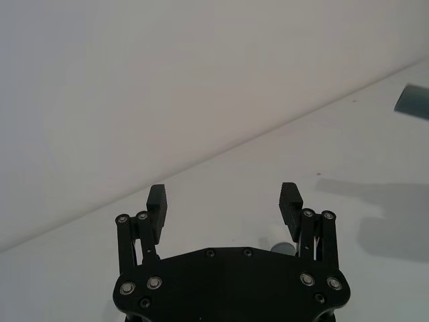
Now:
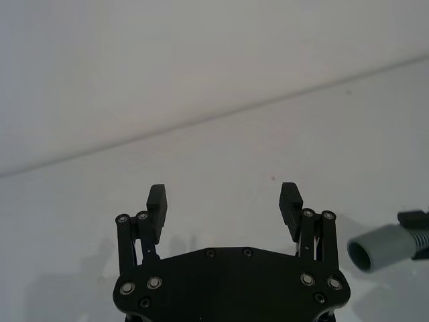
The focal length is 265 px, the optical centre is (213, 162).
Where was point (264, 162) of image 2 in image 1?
[297, 158]
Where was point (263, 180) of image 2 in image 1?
[303, 171]
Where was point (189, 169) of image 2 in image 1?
[227, 179]
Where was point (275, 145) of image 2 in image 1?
[301, 144]
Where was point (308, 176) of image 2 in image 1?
[344, 158]
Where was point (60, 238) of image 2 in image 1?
[112, 262]
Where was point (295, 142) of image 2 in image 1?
[319, 138]
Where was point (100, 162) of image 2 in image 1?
[135, 193]
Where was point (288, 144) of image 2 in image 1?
[313, 141]
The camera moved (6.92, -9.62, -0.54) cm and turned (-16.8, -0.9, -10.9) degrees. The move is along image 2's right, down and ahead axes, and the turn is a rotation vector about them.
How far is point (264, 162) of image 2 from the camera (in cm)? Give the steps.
In image 1: (297, 158)
Lens distortion: small
Corrected for the turn = (297, 158) rotated by (16.8, 0.9, 10.9) degrees = (312, 95)
Parallax in y = 95 - 162 = -67 px
Pixels from centre = 95 - 162 = -67 px
Depth = (focal length * move down - pixels from centre * move ahead) / parallax = (265 * (-9.62) - (-67) * (-0.54)) / (-67) = (-2549.3 - 36.18) / (-67) = -2585.48 / (-67) = 38.6 cm
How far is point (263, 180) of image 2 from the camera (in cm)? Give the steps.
In image 1: (303, 171)
Lens distortion: small
Corrected for the turn = (303, 171) rotated by (16.8, 0.9, 10.9) degrees = (314, 110)
Parallax in y = 110 - 180 = -70 px
Pixels from centre = 110 - 162 = -52 px
Depth = (focal length * move down - pixels from centre * move ahead) / parallax = (265 * (-9.62) - (-52) * (-0.54)) / (-70) = (-2549.3 - 28.08) / (-70) = -2577.38 / (-70) = 36.8 cm
